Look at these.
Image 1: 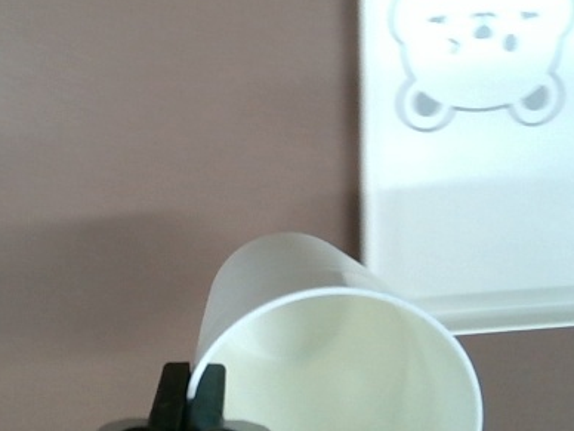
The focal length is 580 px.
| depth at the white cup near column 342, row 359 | 8.4 in. |
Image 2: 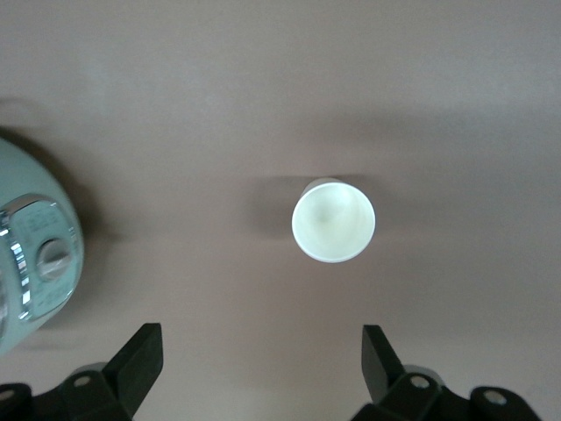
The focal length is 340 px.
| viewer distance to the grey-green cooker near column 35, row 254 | 12.1 in. |
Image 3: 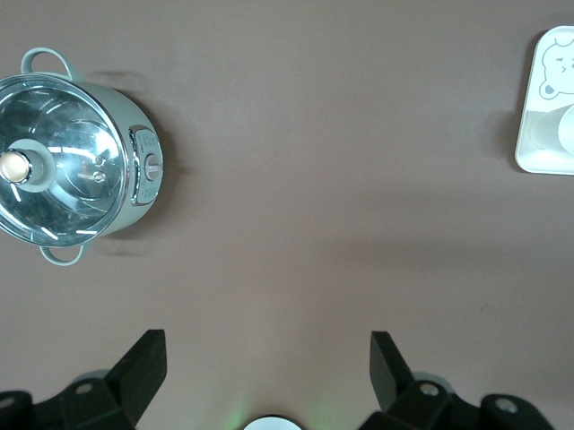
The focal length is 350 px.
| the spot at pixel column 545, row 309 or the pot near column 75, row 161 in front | The pot near column 75, row 161. |
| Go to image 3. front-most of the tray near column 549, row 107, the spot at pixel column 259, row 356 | The tray near column 549, row 107. |
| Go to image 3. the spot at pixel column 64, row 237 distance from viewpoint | 20.4 in. |
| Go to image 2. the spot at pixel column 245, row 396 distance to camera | 18.9 in. |
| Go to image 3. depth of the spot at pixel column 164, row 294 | 26.0 in. |
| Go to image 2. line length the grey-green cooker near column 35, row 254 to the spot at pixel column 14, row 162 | 3.9 in. |
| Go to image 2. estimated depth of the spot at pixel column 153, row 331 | 5.7 in. |
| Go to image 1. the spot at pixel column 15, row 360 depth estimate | 12.5 in. |
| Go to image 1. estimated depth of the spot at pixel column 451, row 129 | 12.8 in. |
